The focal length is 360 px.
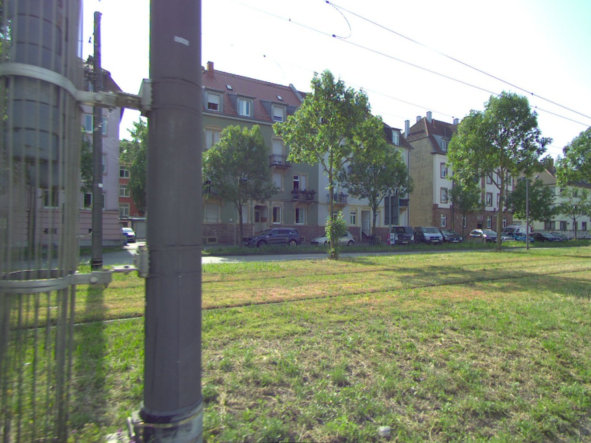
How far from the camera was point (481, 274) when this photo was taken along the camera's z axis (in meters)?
10.1

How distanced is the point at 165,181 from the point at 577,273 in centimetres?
1202

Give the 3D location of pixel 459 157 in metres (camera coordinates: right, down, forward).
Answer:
(11.88, -4.50, 26.46)

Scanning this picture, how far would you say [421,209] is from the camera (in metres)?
53.0

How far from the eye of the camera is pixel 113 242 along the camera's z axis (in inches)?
1134

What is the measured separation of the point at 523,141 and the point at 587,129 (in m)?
11.6

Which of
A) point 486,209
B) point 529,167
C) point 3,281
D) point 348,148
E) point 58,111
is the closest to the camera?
point 58,111

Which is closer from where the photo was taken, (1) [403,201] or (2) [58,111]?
(2) [58,111]

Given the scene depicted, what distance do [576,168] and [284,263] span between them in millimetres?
28208

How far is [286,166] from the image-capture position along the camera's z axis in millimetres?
38381

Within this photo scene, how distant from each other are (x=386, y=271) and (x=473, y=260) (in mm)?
5444

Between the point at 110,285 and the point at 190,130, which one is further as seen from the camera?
the point at 110,285

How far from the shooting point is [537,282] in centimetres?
850

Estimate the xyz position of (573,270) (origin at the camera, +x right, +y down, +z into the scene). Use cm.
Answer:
(840, 143, 1097)

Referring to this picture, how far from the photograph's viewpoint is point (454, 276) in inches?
376

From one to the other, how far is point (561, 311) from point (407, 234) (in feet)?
92.8

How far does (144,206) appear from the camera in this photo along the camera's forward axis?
1981 millimetres

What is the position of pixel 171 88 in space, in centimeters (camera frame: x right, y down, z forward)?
(-67, -70, 198)

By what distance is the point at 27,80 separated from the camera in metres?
1.63

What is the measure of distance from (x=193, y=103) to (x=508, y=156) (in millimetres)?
27142

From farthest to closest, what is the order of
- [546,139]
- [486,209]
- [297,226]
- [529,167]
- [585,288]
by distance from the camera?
1. [486,209]
2. [297,226]
3. [529,167]
4. [546,139]
5. [585,288]

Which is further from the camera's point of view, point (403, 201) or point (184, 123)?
point (403, 201)

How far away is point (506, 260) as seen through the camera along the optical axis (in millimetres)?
14116
